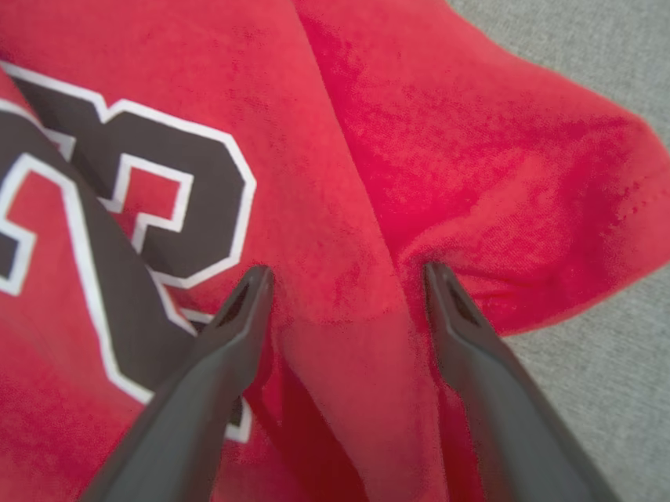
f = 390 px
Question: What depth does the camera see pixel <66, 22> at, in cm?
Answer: 9.4 cm

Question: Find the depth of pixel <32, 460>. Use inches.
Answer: 3.8 in

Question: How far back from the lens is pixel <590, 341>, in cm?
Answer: 11.1 cm

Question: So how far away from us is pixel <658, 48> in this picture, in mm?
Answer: 130 mm

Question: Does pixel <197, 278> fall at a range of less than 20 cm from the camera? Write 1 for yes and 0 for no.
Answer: 1

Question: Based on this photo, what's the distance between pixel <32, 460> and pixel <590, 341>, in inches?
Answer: 6.1 in

